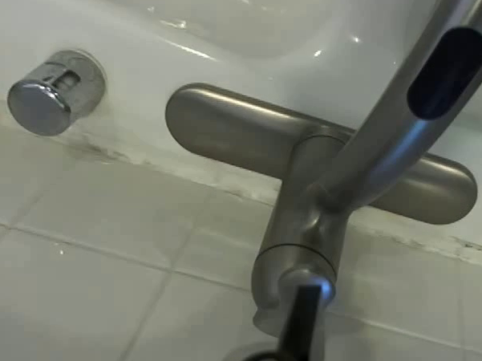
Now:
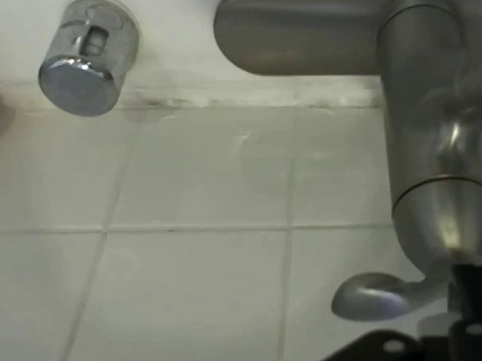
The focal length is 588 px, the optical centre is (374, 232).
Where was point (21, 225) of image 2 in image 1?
out of view
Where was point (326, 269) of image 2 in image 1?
[189, 310]
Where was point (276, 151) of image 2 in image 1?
[184, 213]
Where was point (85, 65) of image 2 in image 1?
[52, 94]
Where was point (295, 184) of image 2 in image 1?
[190, 241]
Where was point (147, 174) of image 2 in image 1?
[66, 197]
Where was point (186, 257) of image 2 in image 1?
[72, 267]
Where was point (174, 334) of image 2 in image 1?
[35, 321]
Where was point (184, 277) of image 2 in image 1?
[64, 281]
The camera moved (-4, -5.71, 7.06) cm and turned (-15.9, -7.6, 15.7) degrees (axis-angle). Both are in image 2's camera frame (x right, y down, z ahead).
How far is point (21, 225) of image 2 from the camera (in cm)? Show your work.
Same point in image 1: out of view, so can't triangulate
Estimated depth ≈ 35.9 cm
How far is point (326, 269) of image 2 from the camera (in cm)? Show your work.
Same point in image 1: (189, 310)
Lens distortion: small
With the camera's turn undone = (189, 310) rotated by (15.9, 7.6, -15.7) degrees = (277, 183)
Parallax in y = 183 − 269 = -86 px
Pixels from centre = 183 − 232 = -49 px
Depth = (focal length × move down − pixels from centre × move ahead) / parallax = (588 × (-5.71) − (-49) × 7.06) / (-86) = (-3357.48 − (-345.94)) / (-86) = -3011.54 / (-86) = 35.0 cm
